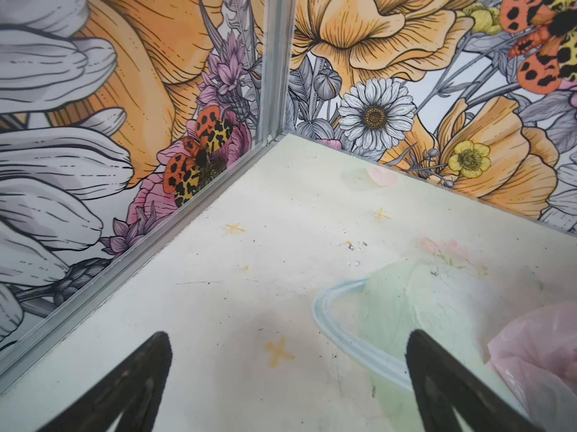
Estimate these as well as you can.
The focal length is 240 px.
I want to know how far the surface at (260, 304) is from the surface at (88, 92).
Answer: approx 225 mm
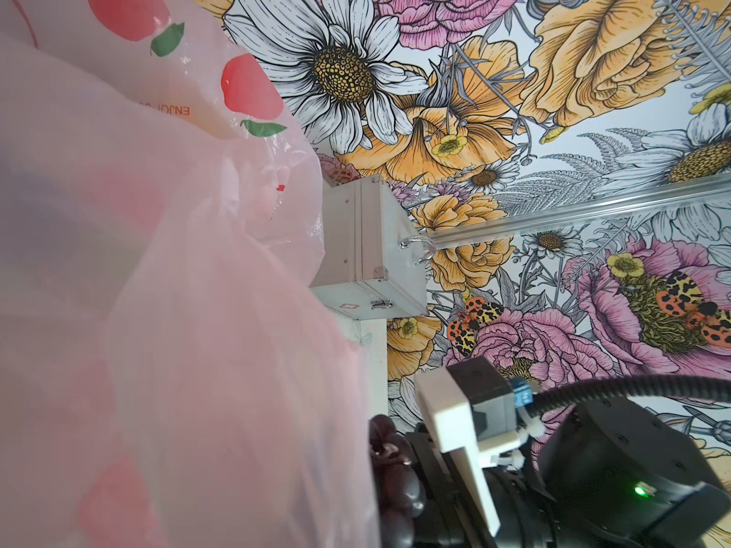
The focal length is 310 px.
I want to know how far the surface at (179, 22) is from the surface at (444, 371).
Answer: approx 284 mm
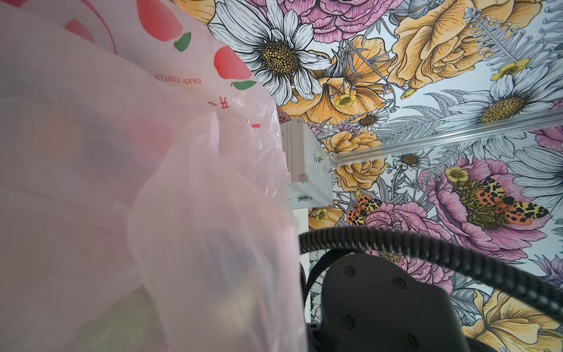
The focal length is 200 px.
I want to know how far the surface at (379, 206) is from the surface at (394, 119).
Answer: approx 328 mm
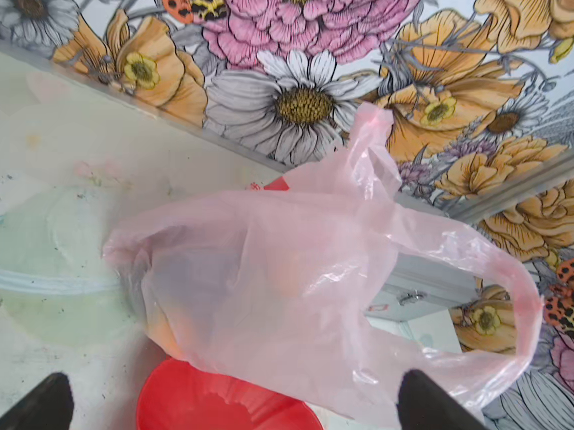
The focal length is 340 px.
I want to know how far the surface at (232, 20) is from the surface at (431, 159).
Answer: approx 516 mm
